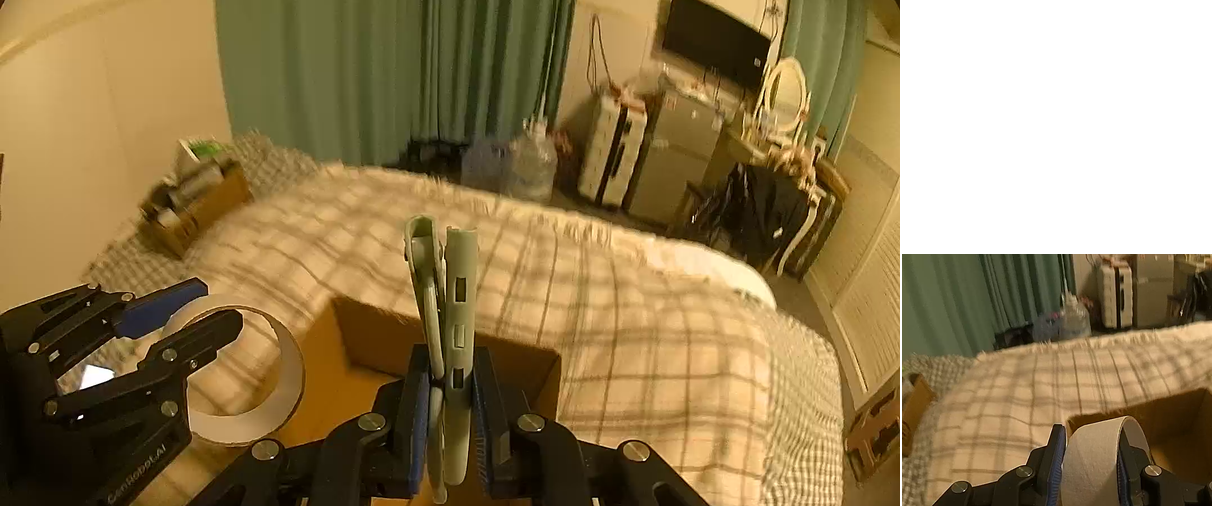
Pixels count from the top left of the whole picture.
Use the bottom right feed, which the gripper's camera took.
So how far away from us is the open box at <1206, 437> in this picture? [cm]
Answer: The open box at <1206, 437> sits about 26.7 cm away.
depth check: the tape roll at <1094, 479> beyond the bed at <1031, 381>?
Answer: no
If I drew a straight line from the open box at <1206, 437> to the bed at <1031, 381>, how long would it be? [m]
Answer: Roughly 0.351 m in a straight line.
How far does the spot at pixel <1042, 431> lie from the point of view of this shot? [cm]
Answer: 35.8 cm, roughly.
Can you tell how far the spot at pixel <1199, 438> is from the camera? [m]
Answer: The spot at pixel <1199, 438> sits about 0.290 m away.
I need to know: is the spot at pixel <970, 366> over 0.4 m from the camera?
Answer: yes
